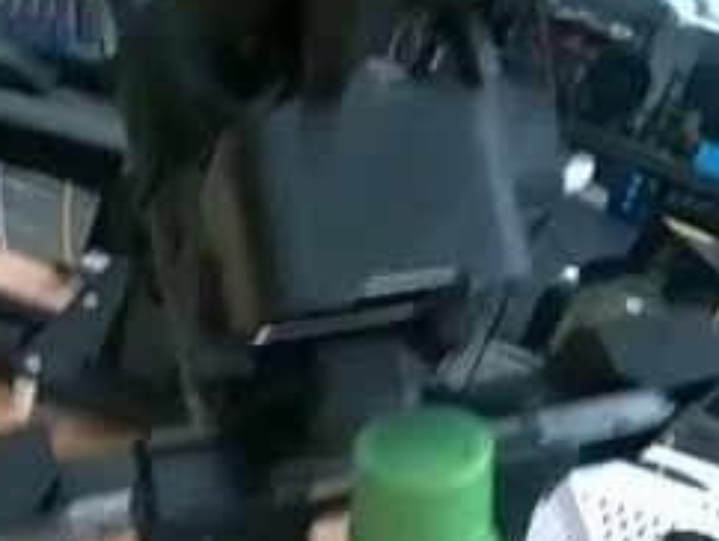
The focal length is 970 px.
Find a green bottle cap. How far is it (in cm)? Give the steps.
Location: (423, 450)
Edge pixels: (358, 481), (492, 486)
Apparent span = √((492 - 358)² + (486 - 481)²) = 134 px
True span ≈ 2.1 cm
Distance from the camera = focal length · true span / apparent span = 970 · 2.1 / 134 = 15.2 cm
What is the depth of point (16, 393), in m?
0.508
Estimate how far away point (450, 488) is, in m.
0.147
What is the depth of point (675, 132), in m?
3.576
